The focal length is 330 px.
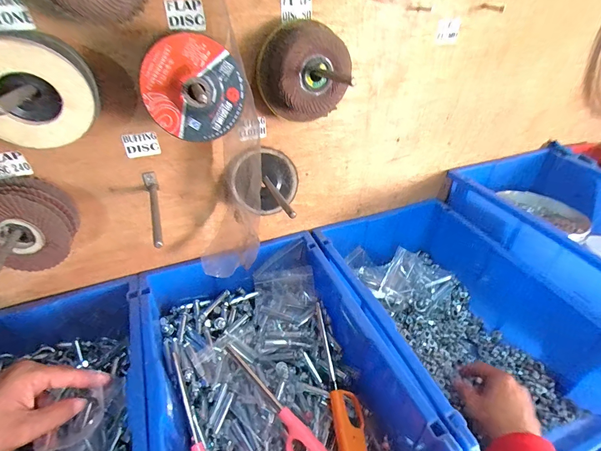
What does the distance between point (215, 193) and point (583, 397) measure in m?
0.626

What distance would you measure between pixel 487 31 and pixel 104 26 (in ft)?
1.767

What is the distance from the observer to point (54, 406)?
0.347m

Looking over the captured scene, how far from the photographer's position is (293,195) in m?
0.486

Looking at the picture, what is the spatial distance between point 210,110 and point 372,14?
0.894ft

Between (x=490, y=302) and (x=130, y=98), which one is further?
(x=490, y=302)

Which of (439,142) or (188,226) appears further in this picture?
(439,142)

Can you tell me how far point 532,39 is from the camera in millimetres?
567

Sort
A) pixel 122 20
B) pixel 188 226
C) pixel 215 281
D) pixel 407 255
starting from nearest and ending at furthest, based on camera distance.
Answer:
1. pixel 122 20
2. pixel 188 226
3. pixel 215 281
4. pixel 407 255

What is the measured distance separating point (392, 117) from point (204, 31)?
1.029 ft

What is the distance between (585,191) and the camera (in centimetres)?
69.4

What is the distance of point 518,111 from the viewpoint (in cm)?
65.5

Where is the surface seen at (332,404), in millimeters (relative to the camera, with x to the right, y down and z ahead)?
(45, 251, 469)

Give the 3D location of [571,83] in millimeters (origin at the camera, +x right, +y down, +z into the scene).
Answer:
(549, -287, 675)

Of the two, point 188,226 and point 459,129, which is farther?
point 459,129

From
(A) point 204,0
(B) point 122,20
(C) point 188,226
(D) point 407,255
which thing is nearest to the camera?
(B) point 122,20

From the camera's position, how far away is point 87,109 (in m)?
0.318

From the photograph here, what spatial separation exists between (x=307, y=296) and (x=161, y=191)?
28.8cm

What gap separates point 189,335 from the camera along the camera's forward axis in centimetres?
54.0

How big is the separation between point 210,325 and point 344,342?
22.3 centimetres

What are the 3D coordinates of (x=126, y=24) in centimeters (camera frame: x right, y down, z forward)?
(-17.0, -19.6, 32.5)

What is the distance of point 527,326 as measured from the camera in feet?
1.873

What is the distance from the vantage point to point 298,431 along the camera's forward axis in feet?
1.425
